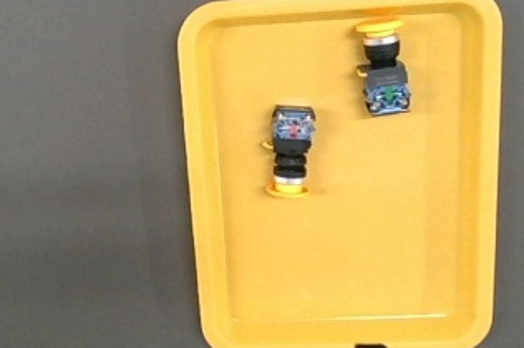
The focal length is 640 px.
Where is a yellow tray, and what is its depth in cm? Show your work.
Position in the image: (377, 259)
Edge pixels: (189, 177), (496, 168)
Apparent size = √((496 − 189)² + (177 − 168)²) = 307 px
Real size ≈ 26.5 cm
Distance from the camera = focal length × real size / apparent size = 640 × 26.5 / 307 = 55.2 cm
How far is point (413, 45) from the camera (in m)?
0.553
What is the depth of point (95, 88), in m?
0.588
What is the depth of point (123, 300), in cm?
63.7
